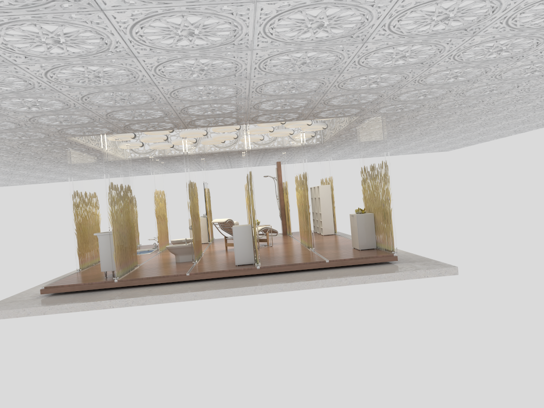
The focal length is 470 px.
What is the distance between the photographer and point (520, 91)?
872 centimetres

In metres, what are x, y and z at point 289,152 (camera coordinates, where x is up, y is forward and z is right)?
(1.82, 16.76, 0.63)

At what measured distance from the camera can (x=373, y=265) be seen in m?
8.54

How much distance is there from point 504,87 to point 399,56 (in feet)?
11.6

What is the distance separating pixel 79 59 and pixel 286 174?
33.5 feet

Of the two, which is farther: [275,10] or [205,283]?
[205,283]

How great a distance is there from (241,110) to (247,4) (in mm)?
4434

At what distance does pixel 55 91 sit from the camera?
6.04 m

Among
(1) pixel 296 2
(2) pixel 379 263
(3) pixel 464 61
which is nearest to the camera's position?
(1) pixel 296 2

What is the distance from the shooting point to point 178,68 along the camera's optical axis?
5525 millimetres

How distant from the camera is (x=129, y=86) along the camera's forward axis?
241 inches

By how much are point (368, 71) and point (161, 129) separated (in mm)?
4851

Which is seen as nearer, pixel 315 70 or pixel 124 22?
pixel 124 22

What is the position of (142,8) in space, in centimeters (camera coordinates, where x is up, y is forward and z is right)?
(158, 380, -105)

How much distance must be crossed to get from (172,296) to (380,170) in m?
4.42

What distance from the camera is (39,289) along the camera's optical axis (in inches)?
356

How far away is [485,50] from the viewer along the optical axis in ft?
19.3

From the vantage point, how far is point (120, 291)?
796 cm

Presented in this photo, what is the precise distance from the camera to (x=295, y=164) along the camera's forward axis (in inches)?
460

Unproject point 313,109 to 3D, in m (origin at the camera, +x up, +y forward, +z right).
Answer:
(1.77, 8.86, 0.77)

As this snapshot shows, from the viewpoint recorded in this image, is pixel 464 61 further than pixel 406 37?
Yes

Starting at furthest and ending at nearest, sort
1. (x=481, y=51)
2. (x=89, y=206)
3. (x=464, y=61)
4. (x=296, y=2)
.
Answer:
1. (x=89, y=206)
2. (x=464, y=61)
3. (x=481, y=51)
4. (x=296, y=2)

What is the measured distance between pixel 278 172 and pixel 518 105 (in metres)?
7.29
